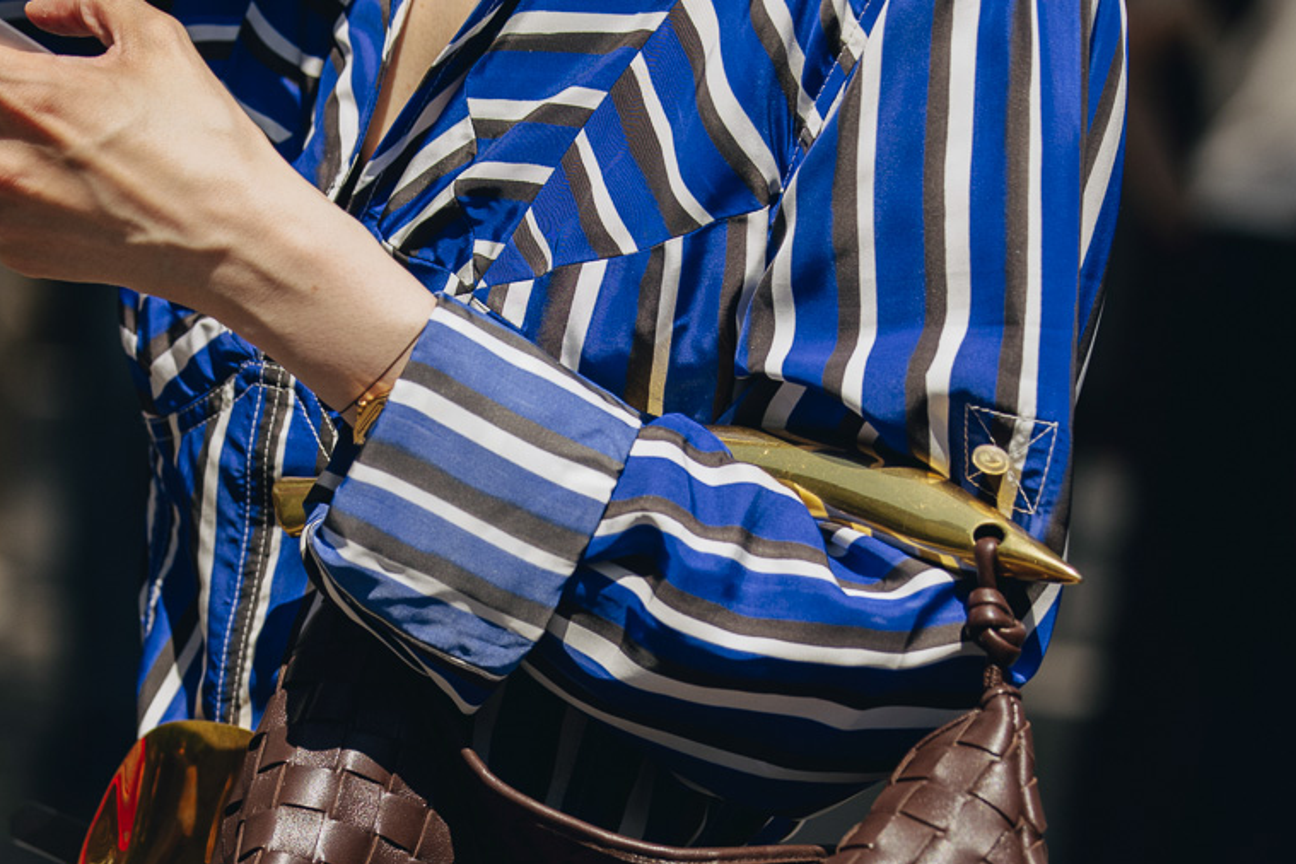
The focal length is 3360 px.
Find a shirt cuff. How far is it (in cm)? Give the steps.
Position in the image: (472, 496)
Edge pixels: (403, 648), (538, 349)
Span in pixels = √((538 − 403)² + (648 − 349)²) = 328 px
Real span ≈ 12.0 cm
Depth = focal length × real span / span in pixels = 3360 × 12.0 / 328 = 122.9 cm
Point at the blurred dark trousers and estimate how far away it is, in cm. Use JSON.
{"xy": [1228, 716], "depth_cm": 301.9}
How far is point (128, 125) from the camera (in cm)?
119.9
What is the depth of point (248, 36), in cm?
142.7
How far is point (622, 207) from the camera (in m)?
1.296
